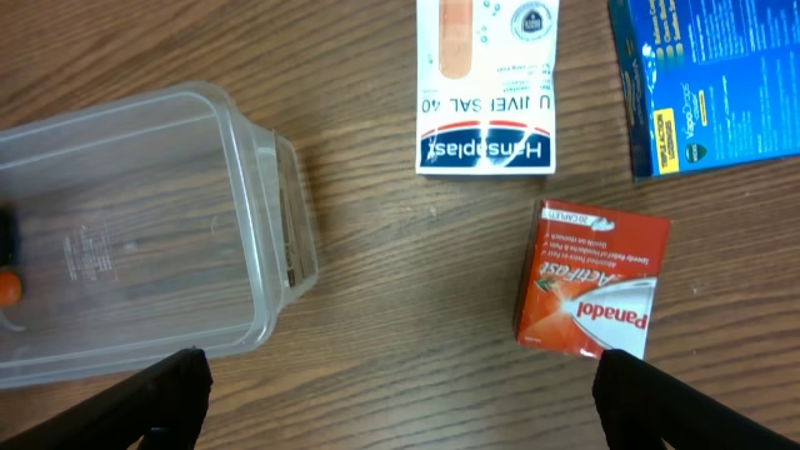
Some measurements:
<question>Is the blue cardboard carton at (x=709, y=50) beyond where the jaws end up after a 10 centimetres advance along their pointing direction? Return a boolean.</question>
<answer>True</answer>
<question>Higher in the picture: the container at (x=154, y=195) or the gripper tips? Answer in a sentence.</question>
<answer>In the picture, the container at (x=154, y=195) appears higher than the gripper tips.</answer>
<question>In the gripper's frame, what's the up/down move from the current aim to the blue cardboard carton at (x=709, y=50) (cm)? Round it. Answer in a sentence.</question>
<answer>Jog 7 centimetres up.</answer>
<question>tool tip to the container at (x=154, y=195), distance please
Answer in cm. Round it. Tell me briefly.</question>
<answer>About 29 centimetres.</answer>
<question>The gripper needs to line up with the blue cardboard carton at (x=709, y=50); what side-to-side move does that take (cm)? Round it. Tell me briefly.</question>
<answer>Roughly 17 centimetres right.</answer>
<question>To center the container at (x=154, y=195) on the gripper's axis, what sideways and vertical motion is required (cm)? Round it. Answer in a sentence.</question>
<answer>It's 19 centimetres left and 4 centimetres down.</answer>
